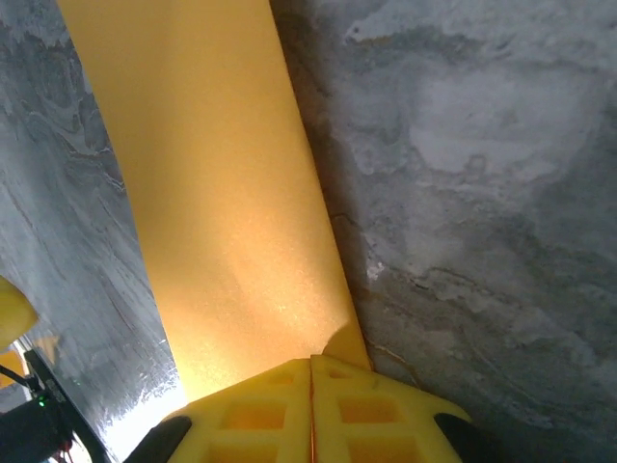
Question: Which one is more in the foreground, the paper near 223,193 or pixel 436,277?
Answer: pixel 436,277

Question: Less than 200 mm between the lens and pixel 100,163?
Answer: yep

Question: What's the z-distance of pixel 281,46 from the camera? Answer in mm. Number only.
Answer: 73

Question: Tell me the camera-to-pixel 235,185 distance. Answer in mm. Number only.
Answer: 94

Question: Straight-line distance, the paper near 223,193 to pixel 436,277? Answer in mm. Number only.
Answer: 58

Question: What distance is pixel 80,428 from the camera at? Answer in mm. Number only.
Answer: 352

